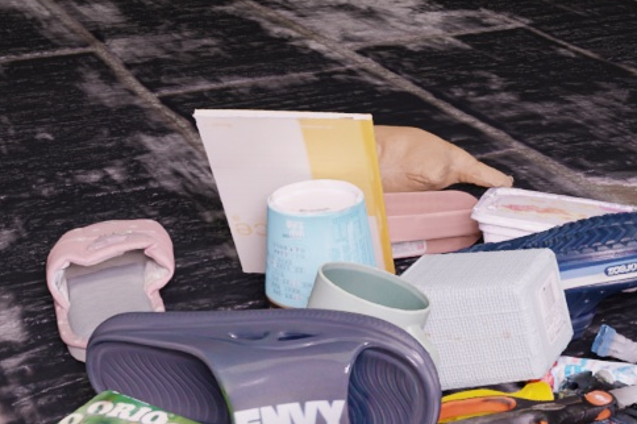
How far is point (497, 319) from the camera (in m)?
0.87
